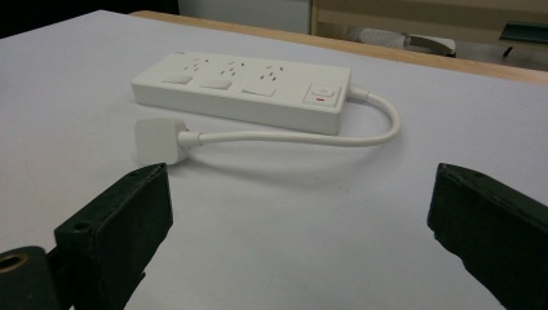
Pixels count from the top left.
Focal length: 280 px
### Camera-to-white power strip at x=243, y=89 range? Report lengths in centimeters.
25.4 cm

### Taking depth into account, what's the distance between the white plug at x=158, y=140 and the spot at pixel x=242, y=164? Report lengths in centimeters.
6.5 cm

### Depth check: is the white plug at x=158, y=140 in front of the spot at pixel x=370, y=284 from the camera's point of view? True or false?
false

### Give the depth of the spot at pixel x=425, y=27 relative to the camera. Report lengths in centimeters.
124.8 cm

### Please tell me the depth of the spot at pixel x=105, y=209 as seen from the camera. Report lengths in centimeters.
6.5 cm

